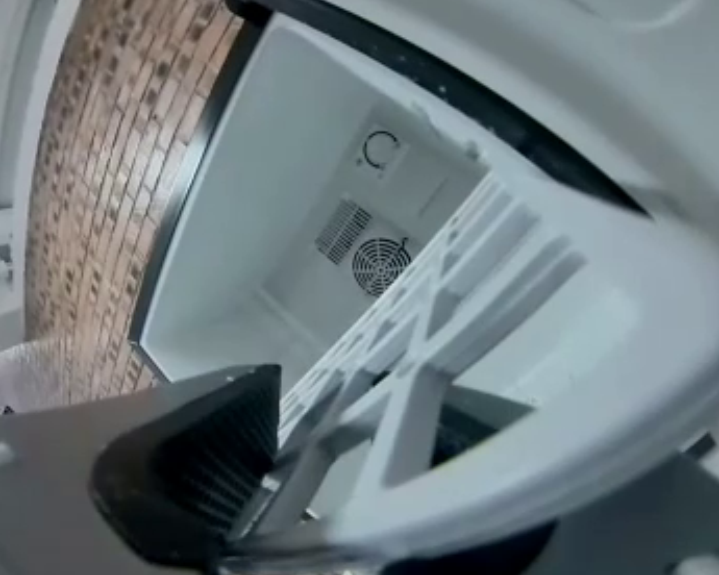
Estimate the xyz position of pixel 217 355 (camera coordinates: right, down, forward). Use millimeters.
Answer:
(-175, 90, 379)

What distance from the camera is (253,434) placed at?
0.088 meters

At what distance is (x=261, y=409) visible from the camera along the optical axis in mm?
90

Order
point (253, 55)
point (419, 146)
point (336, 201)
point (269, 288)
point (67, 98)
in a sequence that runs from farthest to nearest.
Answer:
point (67, 98) → point (269, 288) → point (336, 201) → point (419, 146) → point (253, 55)

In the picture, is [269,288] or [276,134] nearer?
[276,134]

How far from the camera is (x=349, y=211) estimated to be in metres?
0.407

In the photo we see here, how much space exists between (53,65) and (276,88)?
4.579ft

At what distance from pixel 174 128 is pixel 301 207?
0.502 m

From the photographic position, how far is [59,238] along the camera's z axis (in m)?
0.937

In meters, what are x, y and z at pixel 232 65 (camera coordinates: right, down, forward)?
(-0.089, -0.154, 0.176)

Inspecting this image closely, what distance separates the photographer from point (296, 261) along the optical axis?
0.460 meters

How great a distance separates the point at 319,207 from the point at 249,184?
157 millimetres

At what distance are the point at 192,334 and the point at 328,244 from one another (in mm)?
215

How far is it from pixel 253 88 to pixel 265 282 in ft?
1.110

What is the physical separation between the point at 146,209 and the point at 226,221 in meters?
0.628

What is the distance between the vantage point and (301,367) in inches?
17.71

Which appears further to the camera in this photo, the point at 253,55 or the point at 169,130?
the point at 169,130

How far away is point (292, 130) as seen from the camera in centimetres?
25.8

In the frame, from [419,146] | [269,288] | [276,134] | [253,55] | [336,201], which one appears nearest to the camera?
[253,55]

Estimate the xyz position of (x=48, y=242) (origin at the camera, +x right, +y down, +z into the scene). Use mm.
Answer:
(-1312, -124, 982)

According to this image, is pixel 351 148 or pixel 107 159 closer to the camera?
pixel 351 148

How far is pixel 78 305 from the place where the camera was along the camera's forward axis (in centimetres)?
101.0

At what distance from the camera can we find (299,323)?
49.2cm
